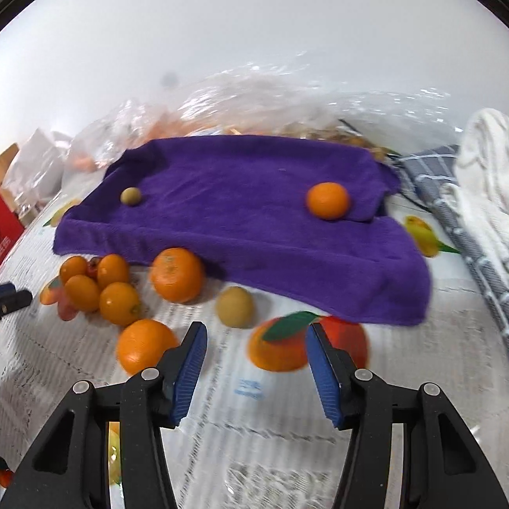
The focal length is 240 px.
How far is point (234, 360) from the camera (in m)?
0.151
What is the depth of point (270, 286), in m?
0.179
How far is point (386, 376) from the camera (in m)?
0.132
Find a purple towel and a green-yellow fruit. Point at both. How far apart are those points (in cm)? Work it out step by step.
Purple towel: pixel (251, 211), depth: about 23.8 cm
Green-yellow fruit: pixel (235, 305), depth: about 15.4 cm
Difference in the image plane: about 8.1 cm
Depth difference = 23.8 - 15.4 = 8.4 cm
Total distance = sqrt(difference in the image plane^2 + depth difference^2) = sqrt(8.1^2 + 8.4^2) = 11.7 cm
